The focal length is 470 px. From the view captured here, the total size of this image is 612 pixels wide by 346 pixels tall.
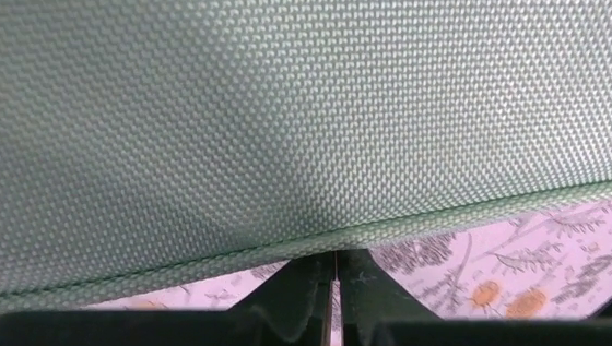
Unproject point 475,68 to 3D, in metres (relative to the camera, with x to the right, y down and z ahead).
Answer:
(0.033, -0.020, 0.089)

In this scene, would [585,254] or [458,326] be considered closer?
[458,326]

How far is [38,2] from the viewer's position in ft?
0.272

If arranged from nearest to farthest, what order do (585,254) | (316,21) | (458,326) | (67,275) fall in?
(458,326), (316,21), (67,275), (585,254)

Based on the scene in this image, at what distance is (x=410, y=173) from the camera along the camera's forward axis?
98 mm

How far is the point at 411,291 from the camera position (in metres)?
0.264

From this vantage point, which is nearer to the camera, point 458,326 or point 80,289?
point 458,326

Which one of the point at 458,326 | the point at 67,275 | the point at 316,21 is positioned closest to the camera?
the point at 458,326

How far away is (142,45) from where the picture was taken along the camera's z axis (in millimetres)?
85

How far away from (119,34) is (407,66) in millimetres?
52

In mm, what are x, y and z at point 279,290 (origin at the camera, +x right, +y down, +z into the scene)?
(-5, 23, 91)

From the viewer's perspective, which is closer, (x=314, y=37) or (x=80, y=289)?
(x=314, y=37)

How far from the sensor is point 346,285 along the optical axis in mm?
94

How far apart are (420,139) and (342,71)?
0.071ft

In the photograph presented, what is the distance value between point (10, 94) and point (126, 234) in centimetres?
3.4

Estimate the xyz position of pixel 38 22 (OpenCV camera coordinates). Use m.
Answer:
(-0.046, -0.026, 0.084)

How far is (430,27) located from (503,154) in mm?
33

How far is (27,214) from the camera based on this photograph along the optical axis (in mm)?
98

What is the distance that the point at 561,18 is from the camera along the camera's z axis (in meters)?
0.087

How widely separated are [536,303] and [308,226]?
255 mm

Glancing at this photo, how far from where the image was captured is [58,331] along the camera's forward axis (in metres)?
0.035

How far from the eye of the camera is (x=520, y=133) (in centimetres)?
9.7
